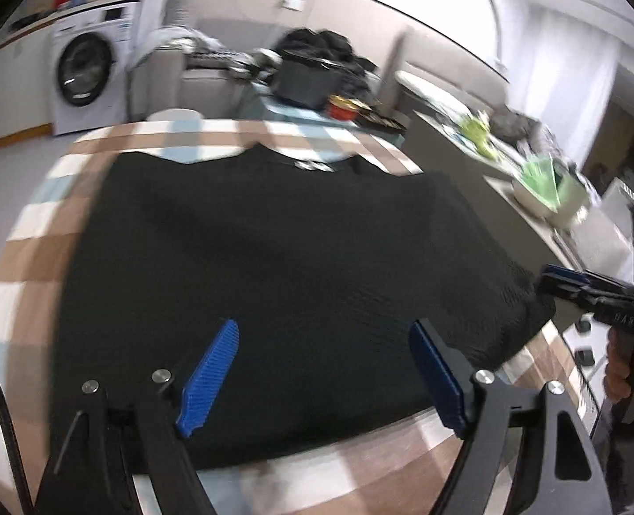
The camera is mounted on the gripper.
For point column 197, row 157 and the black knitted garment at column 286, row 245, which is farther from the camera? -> That's point column 197, row 157.
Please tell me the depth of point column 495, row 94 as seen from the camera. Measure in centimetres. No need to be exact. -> The depth is 285 cm.
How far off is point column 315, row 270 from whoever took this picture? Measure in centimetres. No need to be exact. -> I'd estimate 25 cm.
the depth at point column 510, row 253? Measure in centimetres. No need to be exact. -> Its depth is about 56 cm.
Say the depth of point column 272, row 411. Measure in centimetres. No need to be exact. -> 15 cm or so.
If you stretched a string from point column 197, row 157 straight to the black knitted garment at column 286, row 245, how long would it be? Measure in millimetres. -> It's about 255 mm.
